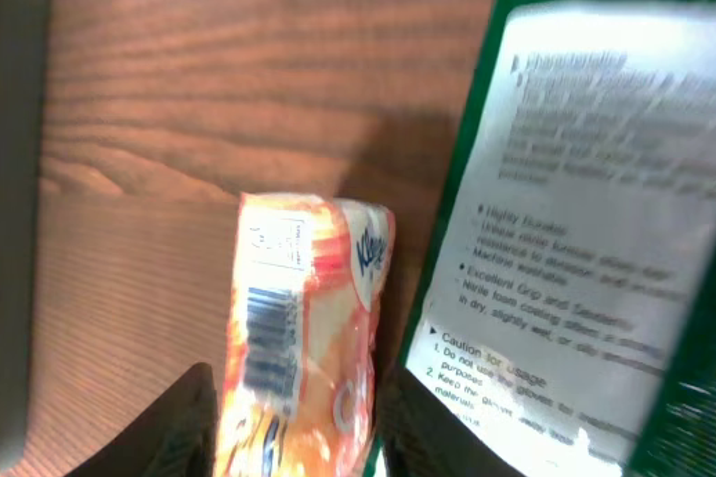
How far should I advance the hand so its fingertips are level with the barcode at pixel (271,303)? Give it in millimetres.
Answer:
~7 millimetres
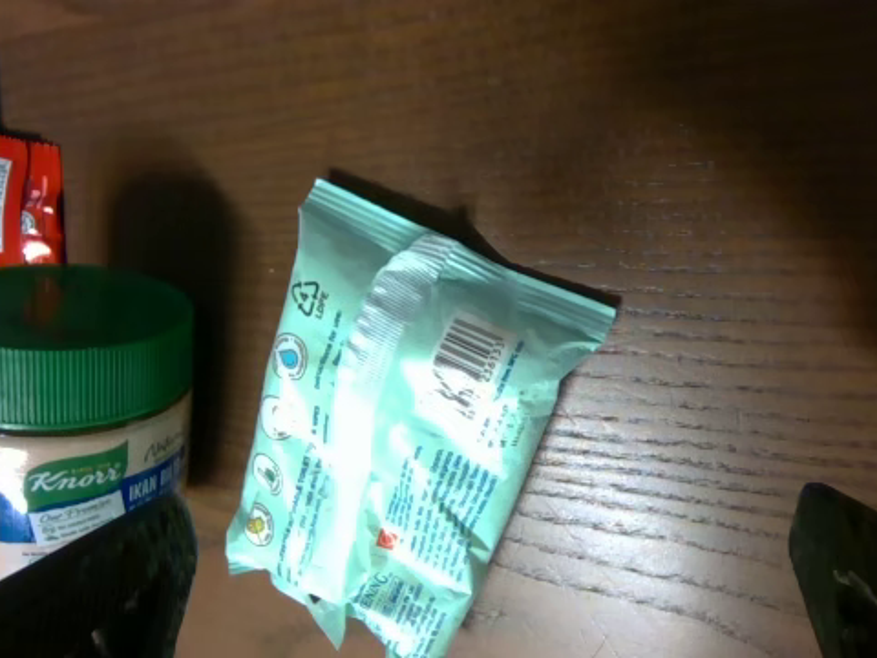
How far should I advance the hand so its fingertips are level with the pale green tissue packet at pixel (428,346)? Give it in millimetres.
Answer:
~54 millimetres
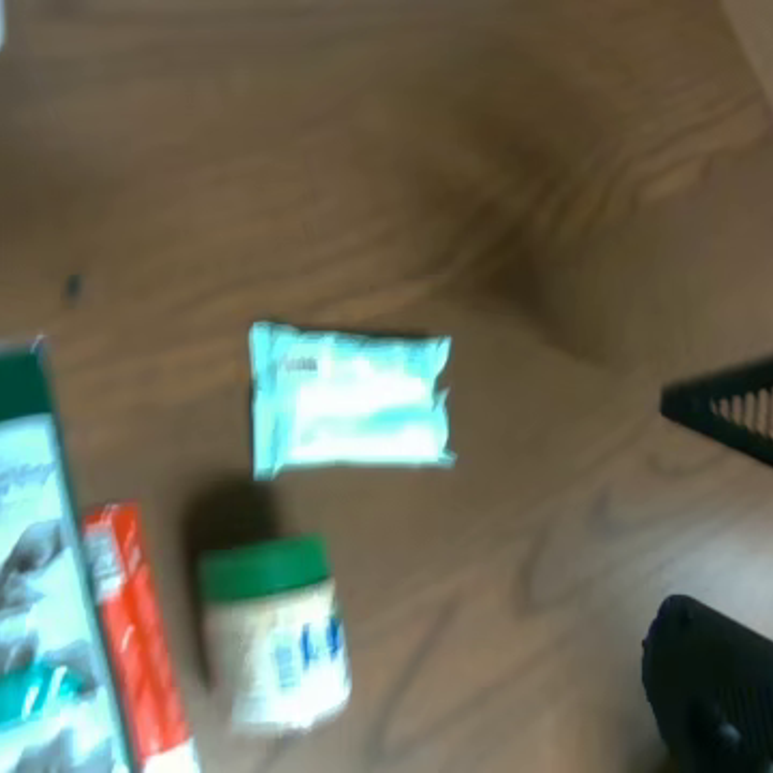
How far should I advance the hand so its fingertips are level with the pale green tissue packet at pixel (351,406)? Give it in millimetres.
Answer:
~294 millimetres
